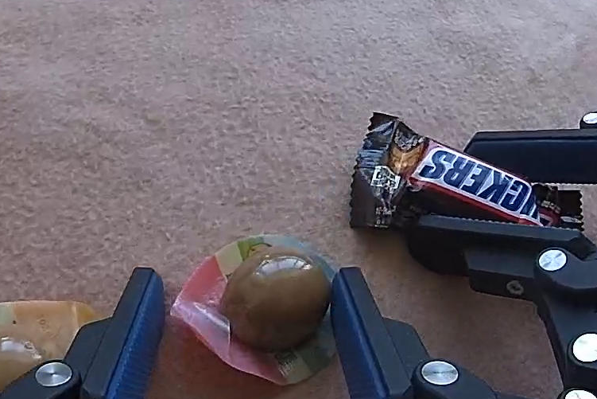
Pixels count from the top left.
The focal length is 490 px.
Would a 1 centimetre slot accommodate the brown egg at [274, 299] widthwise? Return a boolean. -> false
